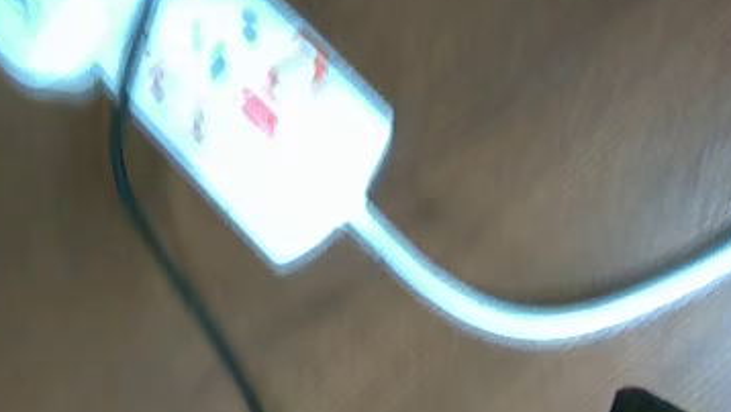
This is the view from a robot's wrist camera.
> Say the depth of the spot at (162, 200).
0.266 m
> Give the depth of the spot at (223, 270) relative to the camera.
0.266 m
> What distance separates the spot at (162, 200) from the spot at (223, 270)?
0.038 m
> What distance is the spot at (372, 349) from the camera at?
0.263 m
